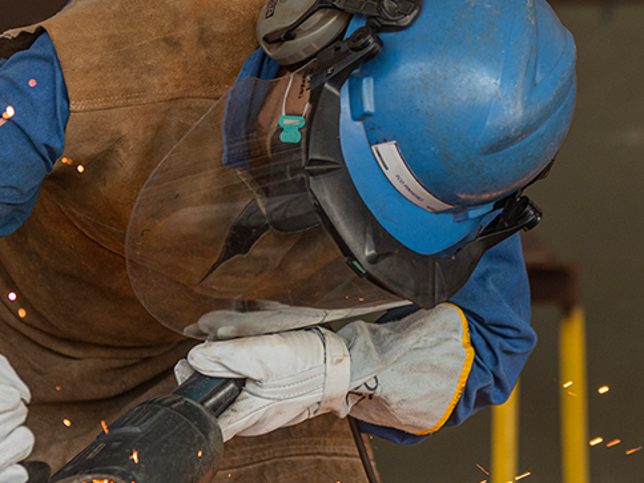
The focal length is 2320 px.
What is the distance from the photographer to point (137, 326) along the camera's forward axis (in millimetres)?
3313

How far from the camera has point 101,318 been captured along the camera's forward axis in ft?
10.7

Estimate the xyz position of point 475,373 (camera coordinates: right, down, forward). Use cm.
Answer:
(19, 17, 293)

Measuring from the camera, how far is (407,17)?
2.42 m

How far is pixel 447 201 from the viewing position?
250 centimetres

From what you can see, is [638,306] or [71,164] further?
[638,306]

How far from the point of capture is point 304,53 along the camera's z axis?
242cm

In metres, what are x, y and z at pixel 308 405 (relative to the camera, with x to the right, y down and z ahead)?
(-0.02, 0.19, 2.75)

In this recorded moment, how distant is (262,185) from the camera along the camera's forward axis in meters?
2.47

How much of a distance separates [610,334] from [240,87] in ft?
15.3

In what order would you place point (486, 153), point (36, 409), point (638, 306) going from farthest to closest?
point (638, 306)
point (36, 409)
point (486, 153)

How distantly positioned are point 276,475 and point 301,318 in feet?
2.33

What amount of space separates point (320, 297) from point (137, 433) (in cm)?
42

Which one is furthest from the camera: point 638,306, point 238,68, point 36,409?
point 638,306

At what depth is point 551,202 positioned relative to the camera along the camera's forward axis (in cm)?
706

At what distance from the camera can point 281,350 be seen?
8.73 feet

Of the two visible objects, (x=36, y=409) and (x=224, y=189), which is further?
(x=36, y=409)

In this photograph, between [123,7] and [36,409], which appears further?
[36,409]

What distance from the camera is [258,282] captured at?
8.55 ft

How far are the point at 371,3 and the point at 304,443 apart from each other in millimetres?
1186

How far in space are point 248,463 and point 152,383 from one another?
0.61ft

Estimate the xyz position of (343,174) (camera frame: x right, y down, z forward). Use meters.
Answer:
(0.02, -0.07, 2.39)

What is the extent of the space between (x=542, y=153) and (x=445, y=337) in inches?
17.0
